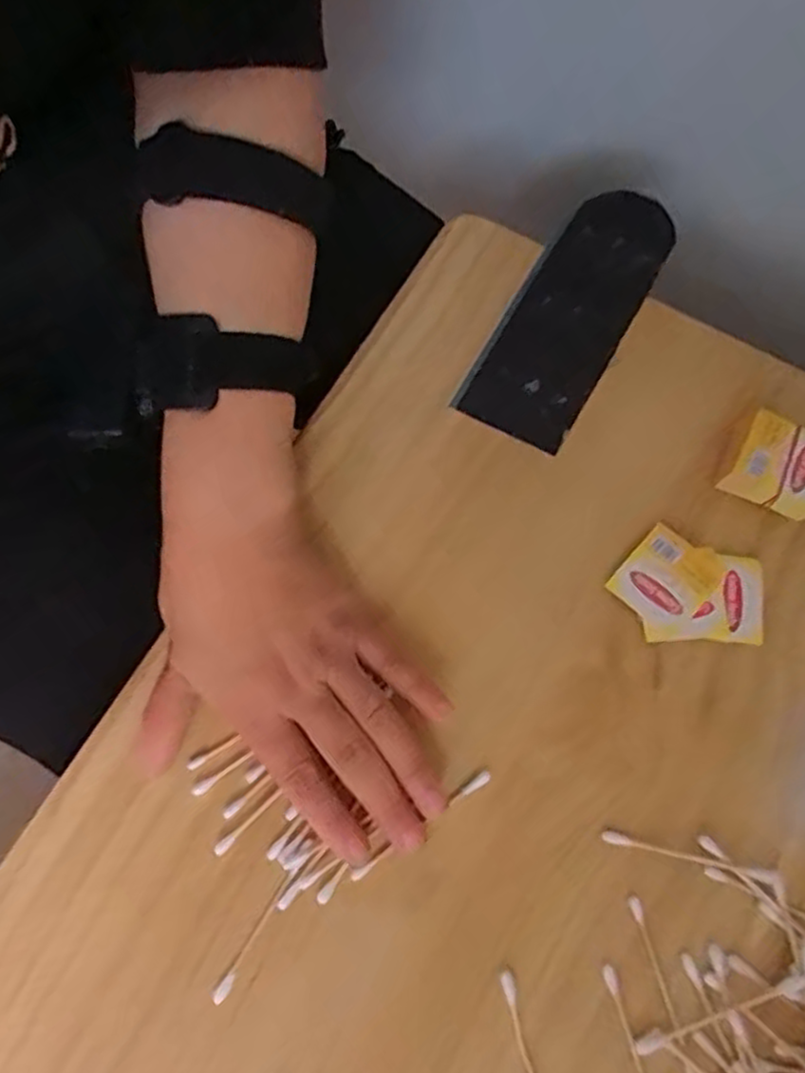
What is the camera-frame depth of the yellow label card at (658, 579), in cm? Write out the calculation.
Opposite edges: (718, 555), (644, 630)
Real size across the view ≈ 5.0 cm
Size in the image = √((718 − 644)² + (630 − 555)²) = 105 px
Focal length ≈ 730 px
Depth = focal length × real size ÷ size in the image = 730 × 5.0 ÷ 105 = 34.8 cm
